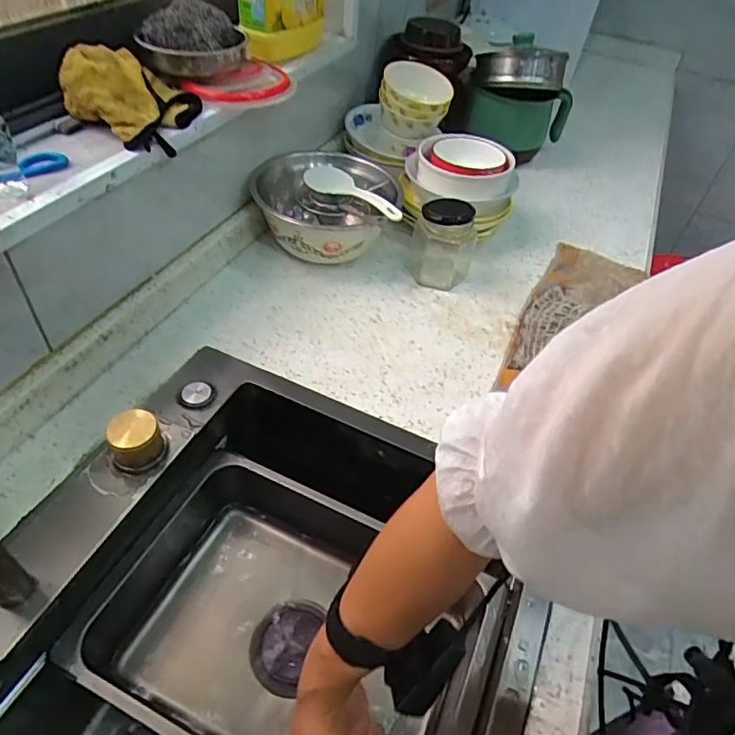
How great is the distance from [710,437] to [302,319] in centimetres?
55.1

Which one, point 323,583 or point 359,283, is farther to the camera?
point 359,283

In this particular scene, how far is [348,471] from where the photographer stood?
0.655 metres

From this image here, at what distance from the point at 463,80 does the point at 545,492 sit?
919 mm

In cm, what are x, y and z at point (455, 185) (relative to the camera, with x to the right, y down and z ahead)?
(12.7, -26.2, 78.5)

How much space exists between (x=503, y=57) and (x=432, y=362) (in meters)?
0.595

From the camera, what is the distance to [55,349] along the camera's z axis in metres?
0.557

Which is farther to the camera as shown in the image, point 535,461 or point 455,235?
point 455,235

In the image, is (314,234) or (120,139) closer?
(120,139)

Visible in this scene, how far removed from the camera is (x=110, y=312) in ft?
1.966

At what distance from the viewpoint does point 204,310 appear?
0.693 metres

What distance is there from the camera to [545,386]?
27.7 centimetres

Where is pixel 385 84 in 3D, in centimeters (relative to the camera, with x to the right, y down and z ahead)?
(2.8, -44.7, 85.9)

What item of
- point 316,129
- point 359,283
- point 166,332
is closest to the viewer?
point 166,332

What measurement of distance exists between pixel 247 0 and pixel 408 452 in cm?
61.6

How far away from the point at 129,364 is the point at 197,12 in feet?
1.405

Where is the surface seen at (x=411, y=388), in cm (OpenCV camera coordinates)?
(5.2, 2.5, 64.0)

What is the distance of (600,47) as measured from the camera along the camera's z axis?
63.12 inches

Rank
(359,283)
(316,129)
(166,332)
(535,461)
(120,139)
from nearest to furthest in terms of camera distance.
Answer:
(535,461) → (120,139) → (166,332) → (359,283) → (316,129)

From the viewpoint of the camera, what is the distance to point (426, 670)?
405mm

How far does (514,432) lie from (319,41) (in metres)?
0.783

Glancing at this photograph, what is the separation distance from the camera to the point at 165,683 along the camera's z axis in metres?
0.521

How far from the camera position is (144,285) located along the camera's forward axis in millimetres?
640
